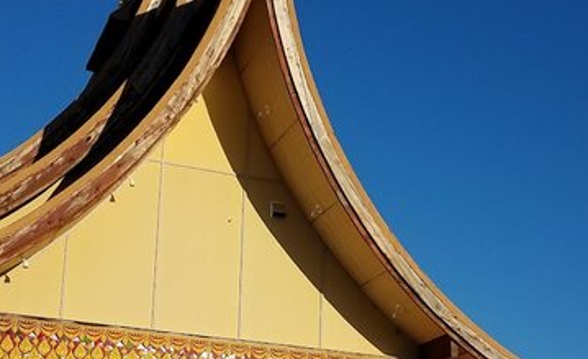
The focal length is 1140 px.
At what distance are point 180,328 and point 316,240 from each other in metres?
1.67

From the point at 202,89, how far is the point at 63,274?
6.61 ft

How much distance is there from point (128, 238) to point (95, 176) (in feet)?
2.94

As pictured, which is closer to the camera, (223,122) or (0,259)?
(0,259)

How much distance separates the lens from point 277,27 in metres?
9.90

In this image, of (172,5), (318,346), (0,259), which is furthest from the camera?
(172,5)

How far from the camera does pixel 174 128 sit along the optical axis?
10244mm

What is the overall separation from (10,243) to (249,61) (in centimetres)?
298

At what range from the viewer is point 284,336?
33.1ft

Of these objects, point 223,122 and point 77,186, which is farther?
point 223,122

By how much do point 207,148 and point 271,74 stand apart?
0.91 m

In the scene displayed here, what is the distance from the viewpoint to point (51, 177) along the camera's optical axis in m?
9.54

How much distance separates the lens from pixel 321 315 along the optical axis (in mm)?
10325

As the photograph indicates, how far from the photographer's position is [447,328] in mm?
9941

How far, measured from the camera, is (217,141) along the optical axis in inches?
413

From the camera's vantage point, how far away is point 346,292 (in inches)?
415

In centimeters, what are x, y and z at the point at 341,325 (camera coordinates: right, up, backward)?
(43, -133, -1038)

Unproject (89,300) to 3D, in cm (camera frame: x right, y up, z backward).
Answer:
(-170, -100, -939)

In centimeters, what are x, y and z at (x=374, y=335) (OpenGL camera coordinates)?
(74, -143, -1046)

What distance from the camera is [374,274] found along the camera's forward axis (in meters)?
10.3

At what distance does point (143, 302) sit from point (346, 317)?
1.96 m

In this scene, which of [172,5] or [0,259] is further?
[172,5]

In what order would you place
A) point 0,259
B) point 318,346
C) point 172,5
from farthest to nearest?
point 172,5
point 318,346
point 0,259
